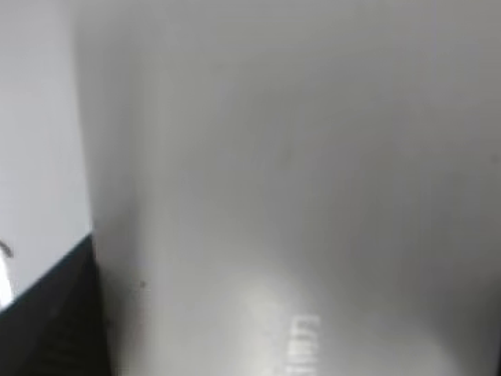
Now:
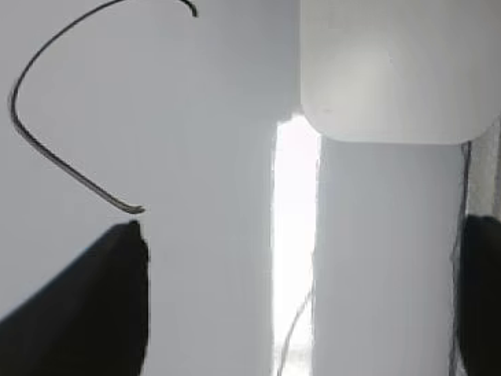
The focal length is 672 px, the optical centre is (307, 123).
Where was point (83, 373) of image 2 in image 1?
on the gripper
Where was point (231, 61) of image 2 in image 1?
hidden
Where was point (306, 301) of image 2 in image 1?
out of view
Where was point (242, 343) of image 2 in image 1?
out of view
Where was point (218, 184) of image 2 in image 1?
out of view
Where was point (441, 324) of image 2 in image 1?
out of view
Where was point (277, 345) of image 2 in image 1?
out of view
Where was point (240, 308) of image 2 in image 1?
out of view
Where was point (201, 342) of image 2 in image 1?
out of view
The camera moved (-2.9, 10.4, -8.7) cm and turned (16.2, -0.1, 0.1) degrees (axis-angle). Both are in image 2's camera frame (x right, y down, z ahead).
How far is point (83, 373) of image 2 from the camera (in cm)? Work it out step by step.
Match in image 1: it moves with the camera, so can't triangulate
Depth: about 8.9 cm
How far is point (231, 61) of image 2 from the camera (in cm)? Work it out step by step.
Match in image 1: hidden, so can't triangulate
Depth: about 23.3 cm
